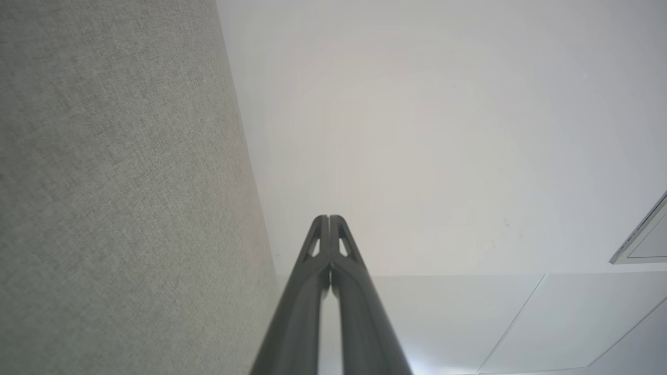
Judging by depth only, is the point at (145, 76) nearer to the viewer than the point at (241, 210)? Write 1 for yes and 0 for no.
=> 1
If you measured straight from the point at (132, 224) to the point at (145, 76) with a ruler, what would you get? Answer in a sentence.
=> A straight line from the point at (132, 224) to the point at (145, 76) would be 10.1 cm long.
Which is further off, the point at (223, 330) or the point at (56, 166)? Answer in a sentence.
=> Depth comparison of the point at (223, 330) and the point at (56, 166): the farther is the point at (223, 330).
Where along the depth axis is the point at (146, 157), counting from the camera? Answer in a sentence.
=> The camera sees the point at (146, 157) at a depth of 17.4 cm.
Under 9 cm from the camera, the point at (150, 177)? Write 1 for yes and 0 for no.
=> 0
